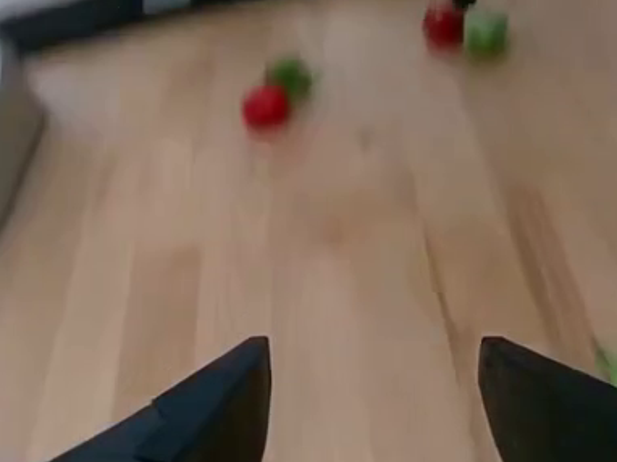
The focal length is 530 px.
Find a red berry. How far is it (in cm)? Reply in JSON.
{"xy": [267, 105], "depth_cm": 37.9}
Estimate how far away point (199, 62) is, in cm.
46.2
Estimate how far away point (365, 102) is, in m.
0.39
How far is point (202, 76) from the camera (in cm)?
45.0
